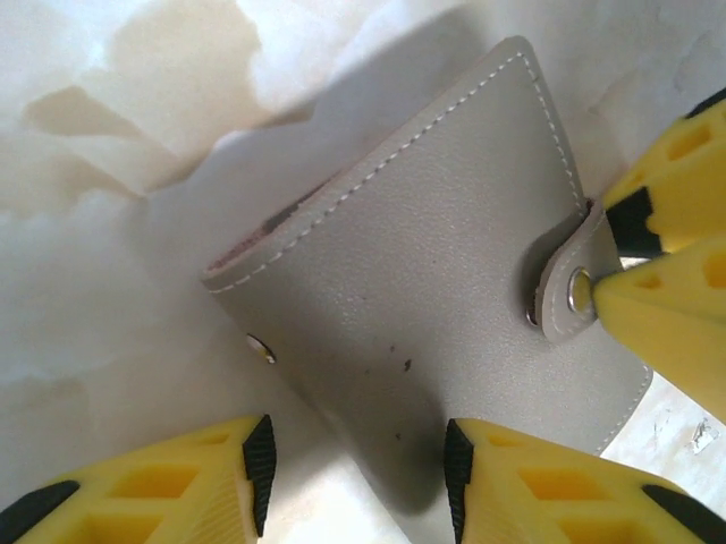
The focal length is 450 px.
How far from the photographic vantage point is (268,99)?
84 millimetres

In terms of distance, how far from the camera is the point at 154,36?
7.4 cm

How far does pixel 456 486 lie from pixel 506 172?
6.2cm

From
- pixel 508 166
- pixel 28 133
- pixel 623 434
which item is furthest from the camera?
pixel 623 434

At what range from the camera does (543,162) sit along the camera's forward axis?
9.4 centimetres

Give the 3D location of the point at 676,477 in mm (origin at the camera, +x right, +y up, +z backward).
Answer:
(123, -78, -169)

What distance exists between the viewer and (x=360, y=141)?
93 millimetres

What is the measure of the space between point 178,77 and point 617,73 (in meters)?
0.114

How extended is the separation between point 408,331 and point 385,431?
0.020m

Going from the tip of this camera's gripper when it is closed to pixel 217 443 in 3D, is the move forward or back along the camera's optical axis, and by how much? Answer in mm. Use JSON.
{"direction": "back", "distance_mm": 17}

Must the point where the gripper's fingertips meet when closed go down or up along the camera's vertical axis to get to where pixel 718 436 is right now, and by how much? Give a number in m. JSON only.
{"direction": "down", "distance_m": 0.031}

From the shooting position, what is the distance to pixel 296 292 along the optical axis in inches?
2.92

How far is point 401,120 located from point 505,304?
4.6cm

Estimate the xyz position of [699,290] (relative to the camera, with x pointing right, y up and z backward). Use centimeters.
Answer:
(6.2, -0.3, -8.0)

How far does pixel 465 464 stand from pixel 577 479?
0.018 metres

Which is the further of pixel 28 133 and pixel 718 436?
pixel 718 436

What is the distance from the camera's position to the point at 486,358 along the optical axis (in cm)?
9.7

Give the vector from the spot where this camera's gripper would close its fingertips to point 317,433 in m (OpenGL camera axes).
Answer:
(-0.009, -0.001, -0.006)

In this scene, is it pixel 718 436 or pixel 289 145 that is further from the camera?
pixel 718 436

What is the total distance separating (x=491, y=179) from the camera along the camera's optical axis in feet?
0.290

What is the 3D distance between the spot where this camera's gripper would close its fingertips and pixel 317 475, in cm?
1.6

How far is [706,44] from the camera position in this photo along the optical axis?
13.5 cm

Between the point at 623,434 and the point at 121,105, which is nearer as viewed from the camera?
the point at 121,105

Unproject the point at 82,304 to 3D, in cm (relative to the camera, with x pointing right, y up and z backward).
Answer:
(-4.7, -0.5, -7.6)

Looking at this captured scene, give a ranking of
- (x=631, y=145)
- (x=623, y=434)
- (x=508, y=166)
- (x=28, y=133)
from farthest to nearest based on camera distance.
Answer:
1. (x=623, y=434)
2. (x=631, y=145)
3. (x=508, y=166)
4. (x=28, y=133)

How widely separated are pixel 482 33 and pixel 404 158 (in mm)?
46

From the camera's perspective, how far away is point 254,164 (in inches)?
3.32
